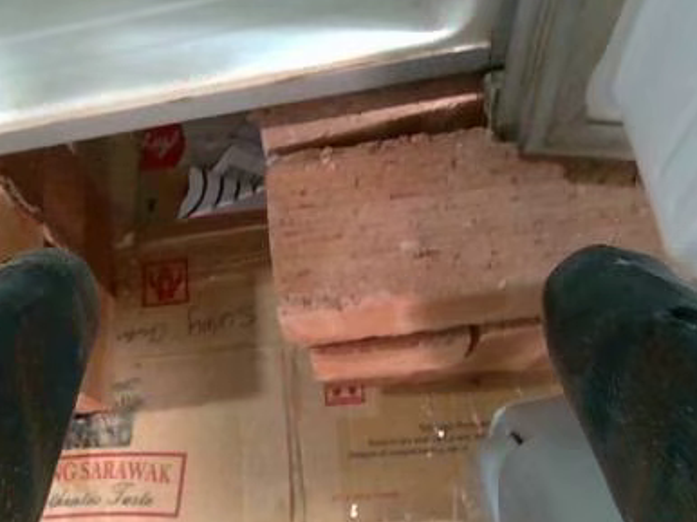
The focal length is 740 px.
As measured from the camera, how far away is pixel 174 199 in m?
0.636

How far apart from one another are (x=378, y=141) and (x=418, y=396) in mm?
231

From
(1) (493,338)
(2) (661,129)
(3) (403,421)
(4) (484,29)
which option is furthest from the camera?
(3) (403,421)

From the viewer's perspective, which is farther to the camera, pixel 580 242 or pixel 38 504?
pixel 580 242

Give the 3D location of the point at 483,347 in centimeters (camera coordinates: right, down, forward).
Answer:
(7.9, 5.2, 45.3)

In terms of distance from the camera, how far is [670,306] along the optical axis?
0.082 meters

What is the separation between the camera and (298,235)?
0.377 meters

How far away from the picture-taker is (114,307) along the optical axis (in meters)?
0.598

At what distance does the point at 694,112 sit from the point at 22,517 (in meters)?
0.235

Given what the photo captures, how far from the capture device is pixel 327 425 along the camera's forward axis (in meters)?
0.551

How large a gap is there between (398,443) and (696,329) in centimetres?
48.3

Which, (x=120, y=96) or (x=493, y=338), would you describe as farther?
(x=493, y=338)

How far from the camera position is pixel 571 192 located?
0.374 m

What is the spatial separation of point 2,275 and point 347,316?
0.299 meters

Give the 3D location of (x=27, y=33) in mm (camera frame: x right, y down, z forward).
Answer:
(-176, -125, 385)

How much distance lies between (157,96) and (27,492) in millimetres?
319

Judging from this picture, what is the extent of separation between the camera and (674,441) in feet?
0.247

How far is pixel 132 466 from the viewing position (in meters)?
0.547

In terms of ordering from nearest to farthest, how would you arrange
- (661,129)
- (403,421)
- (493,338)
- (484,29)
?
(661,129)
(484,29)
(493,338)
(403,421)

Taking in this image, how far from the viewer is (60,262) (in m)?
0.091

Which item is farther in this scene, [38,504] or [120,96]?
[120,96]

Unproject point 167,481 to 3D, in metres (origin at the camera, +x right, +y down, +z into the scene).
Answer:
(-0.137, 0.165, 0.542)

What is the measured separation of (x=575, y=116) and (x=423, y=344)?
6.25 inches
